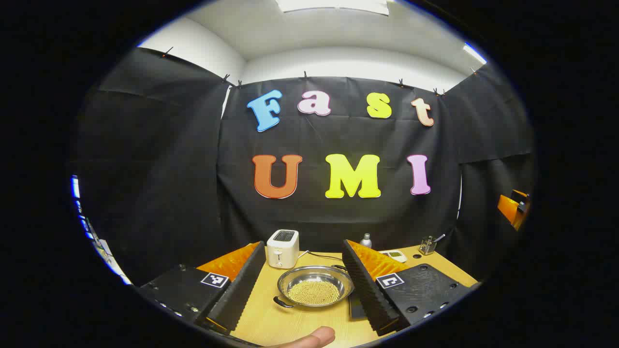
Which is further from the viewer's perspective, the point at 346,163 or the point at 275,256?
the point at 346,163

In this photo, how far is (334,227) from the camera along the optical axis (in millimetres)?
880

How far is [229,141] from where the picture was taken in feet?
3.073

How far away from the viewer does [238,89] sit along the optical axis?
3.286ft

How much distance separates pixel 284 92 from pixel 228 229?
46.12 inches

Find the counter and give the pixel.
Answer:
[271,321]

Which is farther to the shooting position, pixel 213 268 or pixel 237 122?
pixel 237 122

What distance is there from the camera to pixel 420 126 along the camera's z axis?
0.885 m

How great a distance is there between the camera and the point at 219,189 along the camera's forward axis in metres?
0.904

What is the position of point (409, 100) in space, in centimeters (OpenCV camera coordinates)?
(84.6, -72.0, 93.1)

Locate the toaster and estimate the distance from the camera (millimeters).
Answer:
(282, 248), 570 millimeters

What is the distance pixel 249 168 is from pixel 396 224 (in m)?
1.016

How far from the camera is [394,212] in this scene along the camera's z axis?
839 millimetres

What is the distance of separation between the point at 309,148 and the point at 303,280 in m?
0.799

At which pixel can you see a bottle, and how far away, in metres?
(366, 240), 0.606 metres

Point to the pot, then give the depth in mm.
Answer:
[315, 286], 450 mm

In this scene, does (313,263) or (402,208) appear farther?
(402,208)

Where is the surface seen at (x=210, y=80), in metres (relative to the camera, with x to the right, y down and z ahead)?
(-0.763, -0.852, 0.784)

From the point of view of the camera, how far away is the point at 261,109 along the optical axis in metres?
0.961

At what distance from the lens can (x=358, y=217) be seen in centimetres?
87.3

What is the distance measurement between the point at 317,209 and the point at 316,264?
14.51 inches
